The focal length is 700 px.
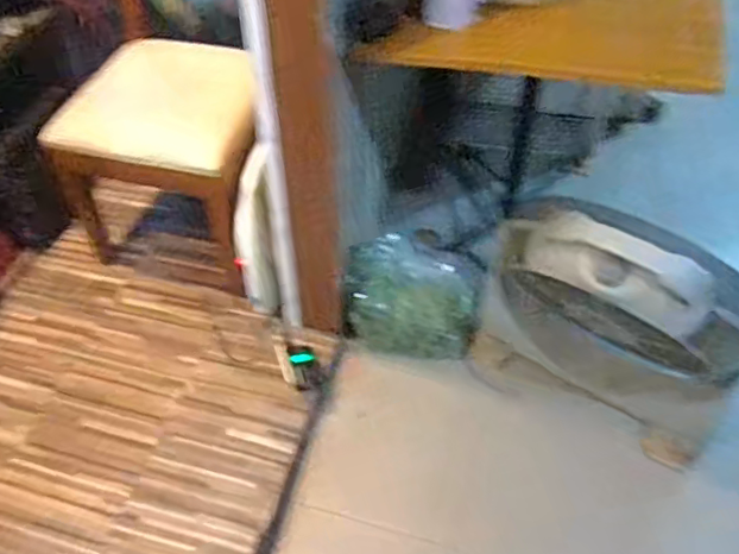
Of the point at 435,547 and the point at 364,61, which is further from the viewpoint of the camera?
the point at 435,547

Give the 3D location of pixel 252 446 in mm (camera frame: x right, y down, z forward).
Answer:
(-254, 365, 1469)

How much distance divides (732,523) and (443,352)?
2.275 feet

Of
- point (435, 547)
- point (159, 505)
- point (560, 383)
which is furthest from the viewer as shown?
point (560, 383)

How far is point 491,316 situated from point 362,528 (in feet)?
1.898

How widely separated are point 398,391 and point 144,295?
68.3 cm

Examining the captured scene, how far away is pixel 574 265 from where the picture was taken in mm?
1282

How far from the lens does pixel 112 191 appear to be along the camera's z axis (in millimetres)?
1872

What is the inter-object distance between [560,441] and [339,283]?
620 millimetres

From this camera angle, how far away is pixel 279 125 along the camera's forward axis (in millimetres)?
1289

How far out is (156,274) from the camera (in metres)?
1.780

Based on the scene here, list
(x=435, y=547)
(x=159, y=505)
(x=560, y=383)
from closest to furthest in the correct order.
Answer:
(x=159, y=505) < (x=435, y=547) < (x=560, y=383)

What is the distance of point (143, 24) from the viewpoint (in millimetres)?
1797

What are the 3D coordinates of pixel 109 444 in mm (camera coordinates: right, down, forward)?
(-557, 358, 1434)

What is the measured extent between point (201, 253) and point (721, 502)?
4.366 ft

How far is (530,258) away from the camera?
4.429 feet

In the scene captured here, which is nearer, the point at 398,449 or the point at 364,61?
the point at 364,61

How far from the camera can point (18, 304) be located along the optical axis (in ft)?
5.621

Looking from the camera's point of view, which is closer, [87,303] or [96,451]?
[96,451]

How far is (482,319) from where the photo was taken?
169.8cm

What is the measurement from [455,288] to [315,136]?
1.754 feet

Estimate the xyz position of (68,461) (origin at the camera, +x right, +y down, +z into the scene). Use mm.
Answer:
(-645, 395, 1421)

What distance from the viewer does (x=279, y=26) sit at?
112.4 cm
